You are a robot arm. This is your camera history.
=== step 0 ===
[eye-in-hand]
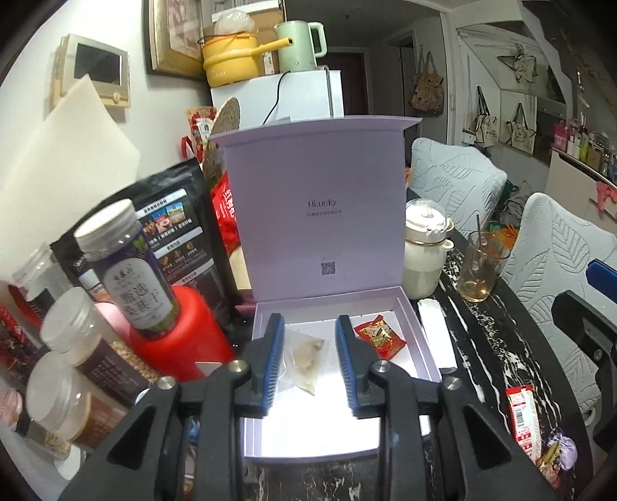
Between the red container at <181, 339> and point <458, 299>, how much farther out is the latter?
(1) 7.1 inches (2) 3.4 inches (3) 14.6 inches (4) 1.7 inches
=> 1
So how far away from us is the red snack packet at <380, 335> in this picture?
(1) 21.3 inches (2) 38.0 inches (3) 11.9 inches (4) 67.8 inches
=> 3
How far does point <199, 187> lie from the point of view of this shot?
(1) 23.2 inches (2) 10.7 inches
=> 2
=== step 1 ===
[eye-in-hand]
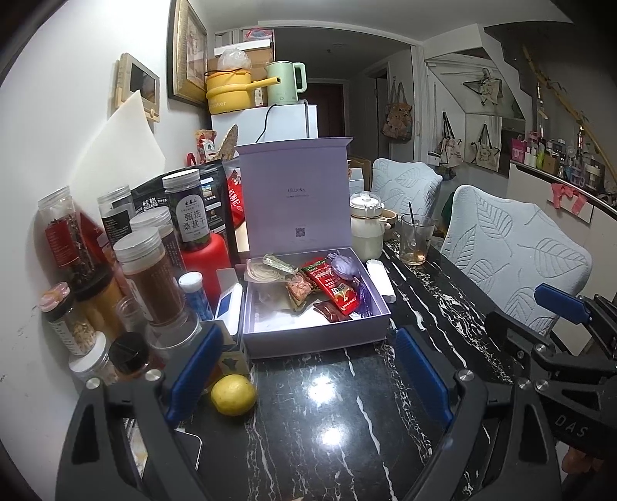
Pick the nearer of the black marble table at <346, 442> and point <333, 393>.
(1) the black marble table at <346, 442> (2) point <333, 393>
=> 1
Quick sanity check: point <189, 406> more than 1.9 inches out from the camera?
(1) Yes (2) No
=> 1
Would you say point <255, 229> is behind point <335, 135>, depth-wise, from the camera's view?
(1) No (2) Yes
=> 1
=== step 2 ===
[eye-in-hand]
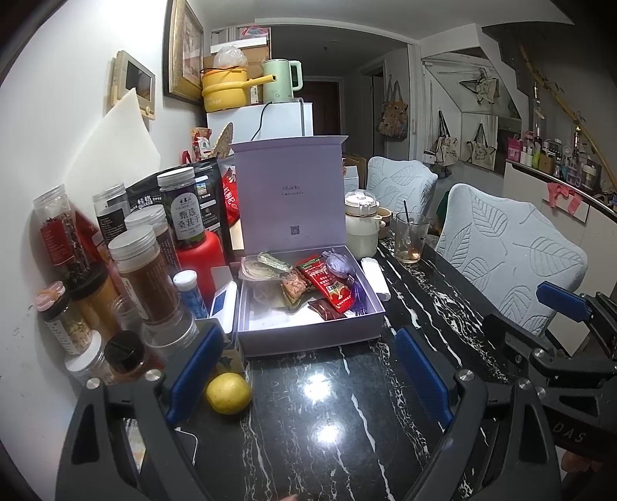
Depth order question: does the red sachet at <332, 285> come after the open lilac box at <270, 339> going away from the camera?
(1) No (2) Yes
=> 2
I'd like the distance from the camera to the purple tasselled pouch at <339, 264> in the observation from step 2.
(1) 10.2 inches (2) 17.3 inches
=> 2
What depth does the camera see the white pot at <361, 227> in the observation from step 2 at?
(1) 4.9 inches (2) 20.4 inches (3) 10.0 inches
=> 2
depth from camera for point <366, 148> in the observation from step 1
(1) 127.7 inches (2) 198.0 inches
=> 1
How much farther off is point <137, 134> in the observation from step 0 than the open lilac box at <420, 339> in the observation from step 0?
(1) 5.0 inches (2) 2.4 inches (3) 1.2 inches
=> 1
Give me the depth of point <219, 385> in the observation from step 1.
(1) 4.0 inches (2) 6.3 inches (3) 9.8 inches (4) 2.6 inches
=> 3
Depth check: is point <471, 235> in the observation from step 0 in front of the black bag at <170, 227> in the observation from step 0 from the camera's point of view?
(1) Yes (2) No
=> 2
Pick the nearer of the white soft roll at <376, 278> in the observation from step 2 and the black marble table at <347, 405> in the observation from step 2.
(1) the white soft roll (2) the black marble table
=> 2
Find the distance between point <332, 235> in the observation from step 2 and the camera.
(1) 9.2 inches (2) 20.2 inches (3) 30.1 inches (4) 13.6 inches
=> 2
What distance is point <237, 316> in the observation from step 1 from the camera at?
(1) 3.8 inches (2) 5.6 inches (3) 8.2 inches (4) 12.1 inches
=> 4
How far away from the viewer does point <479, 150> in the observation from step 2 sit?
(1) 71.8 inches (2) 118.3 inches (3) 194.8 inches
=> 1
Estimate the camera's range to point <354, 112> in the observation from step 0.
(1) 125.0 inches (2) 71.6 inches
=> 1
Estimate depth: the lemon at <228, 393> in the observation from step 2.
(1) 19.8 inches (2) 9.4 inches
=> 2
